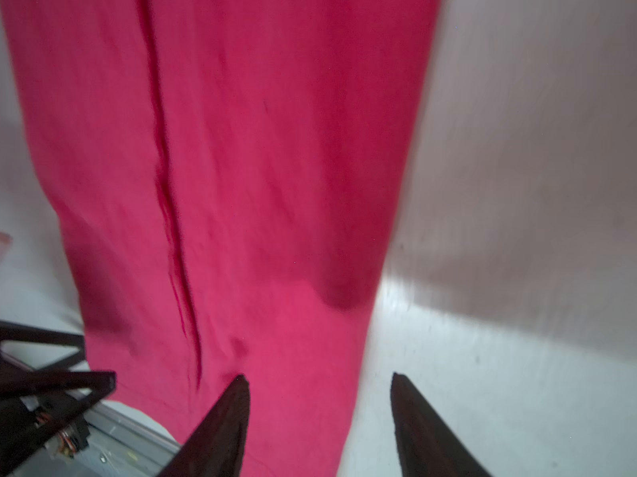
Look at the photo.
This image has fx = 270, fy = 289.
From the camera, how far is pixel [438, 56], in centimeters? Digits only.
9.1
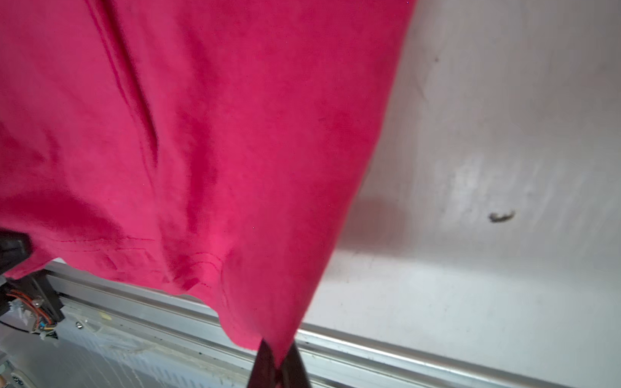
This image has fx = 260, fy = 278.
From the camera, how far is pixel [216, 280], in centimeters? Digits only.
13.6
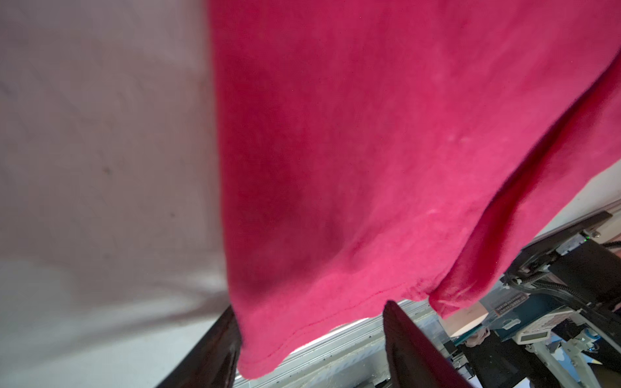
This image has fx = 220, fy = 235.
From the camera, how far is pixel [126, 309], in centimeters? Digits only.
7.3
